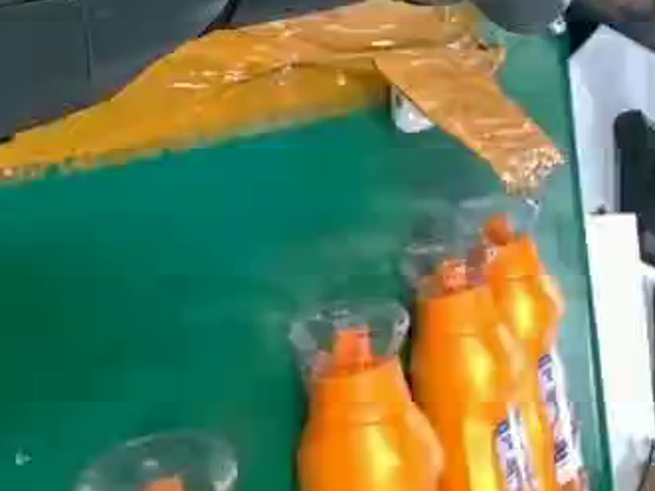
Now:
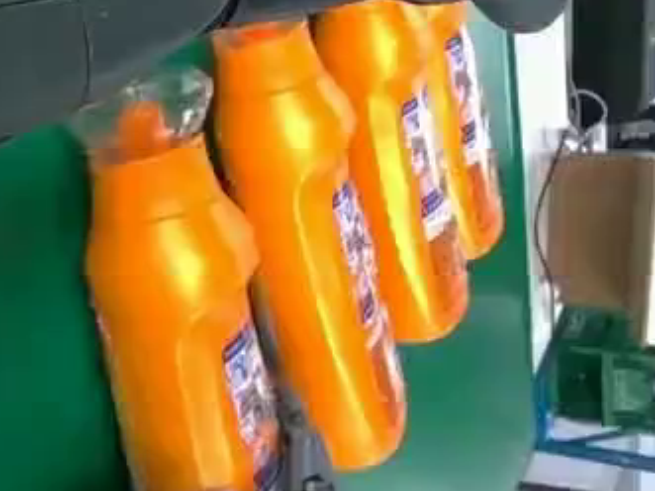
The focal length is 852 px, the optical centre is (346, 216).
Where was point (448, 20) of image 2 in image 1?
[538, 342]
